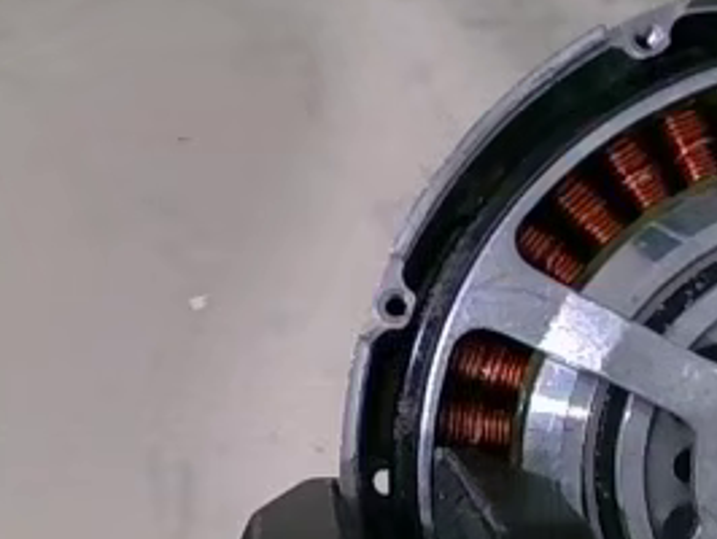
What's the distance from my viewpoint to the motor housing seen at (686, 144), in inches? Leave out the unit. 3.8
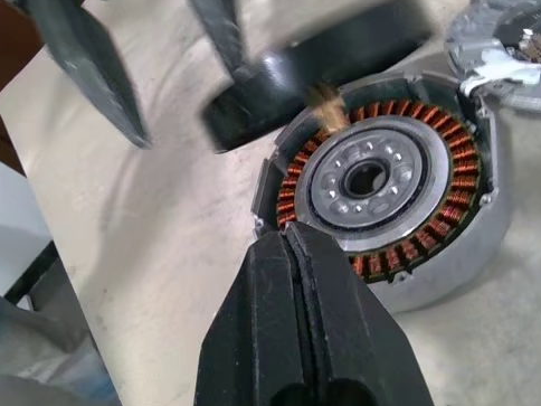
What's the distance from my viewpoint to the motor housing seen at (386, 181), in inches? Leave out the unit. 6.0
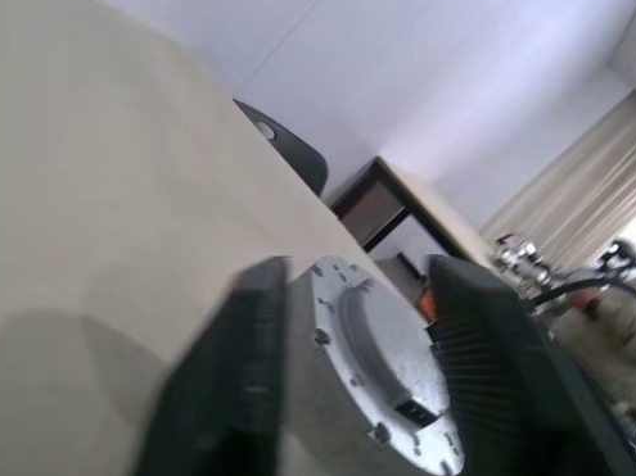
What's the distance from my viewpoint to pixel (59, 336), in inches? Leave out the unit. 8.7
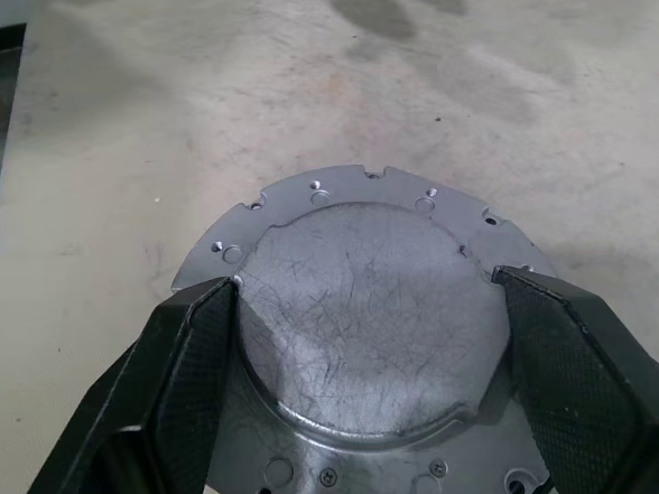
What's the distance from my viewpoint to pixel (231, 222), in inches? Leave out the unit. 4.5
